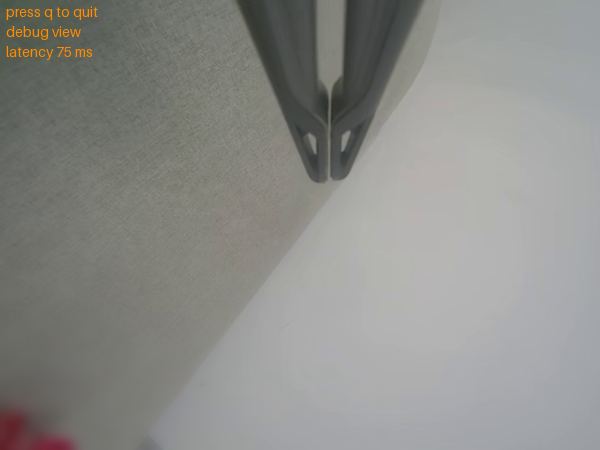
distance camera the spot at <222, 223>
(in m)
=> 0.279
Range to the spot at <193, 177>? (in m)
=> 0.230
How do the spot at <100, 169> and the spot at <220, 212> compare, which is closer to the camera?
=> spot at <100, 169>
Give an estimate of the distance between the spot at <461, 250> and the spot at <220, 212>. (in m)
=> 0.479
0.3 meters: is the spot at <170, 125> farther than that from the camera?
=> No.
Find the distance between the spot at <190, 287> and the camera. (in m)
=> 0.286
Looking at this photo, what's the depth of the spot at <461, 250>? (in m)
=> 0.564
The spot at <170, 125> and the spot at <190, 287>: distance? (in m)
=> 0.146
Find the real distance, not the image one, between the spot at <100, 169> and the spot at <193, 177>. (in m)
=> 0.061
